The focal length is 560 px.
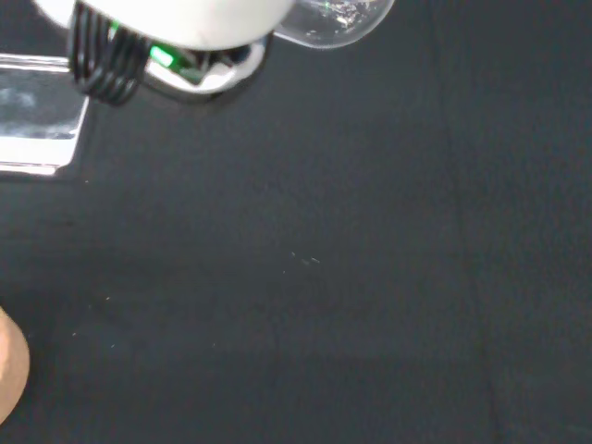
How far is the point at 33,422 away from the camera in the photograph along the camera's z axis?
29.8cm

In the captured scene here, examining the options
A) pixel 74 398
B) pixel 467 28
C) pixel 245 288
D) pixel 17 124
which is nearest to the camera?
pixel 74 398

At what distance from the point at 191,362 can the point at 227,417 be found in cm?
3.7

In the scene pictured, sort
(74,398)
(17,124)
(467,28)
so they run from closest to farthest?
1. (74,398)
2. (17,124)
3. (467,28)

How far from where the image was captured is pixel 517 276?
355 millimetres

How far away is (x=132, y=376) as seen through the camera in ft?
1.02

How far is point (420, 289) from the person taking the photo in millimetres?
347

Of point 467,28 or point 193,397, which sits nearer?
point 193,397

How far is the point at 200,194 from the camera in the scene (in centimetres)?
37.4

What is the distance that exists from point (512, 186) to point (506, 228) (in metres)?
0.04

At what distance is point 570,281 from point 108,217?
0.963 ft

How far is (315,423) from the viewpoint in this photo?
0.996 feet

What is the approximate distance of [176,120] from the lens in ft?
1.33

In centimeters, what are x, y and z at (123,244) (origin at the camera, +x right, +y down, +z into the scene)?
(-10.9, 1.4, 35.4)

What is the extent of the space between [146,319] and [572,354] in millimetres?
247

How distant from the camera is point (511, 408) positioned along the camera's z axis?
313mm

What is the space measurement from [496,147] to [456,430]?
203 millimetres

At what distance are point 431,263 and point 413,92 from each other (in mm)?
145

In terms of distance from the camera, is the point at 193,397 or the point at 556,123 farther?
the point at 556,123

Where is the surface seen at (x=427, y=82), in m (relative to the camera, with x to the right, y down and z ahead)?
(0.099, -0.108, 0.437)

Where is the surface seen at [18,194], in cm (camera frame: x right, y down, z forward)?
(-18.2, -1.8, 37.0)

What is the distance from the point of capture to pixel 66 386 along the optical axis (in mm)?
308

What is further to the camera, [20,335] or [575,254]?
[575,254]
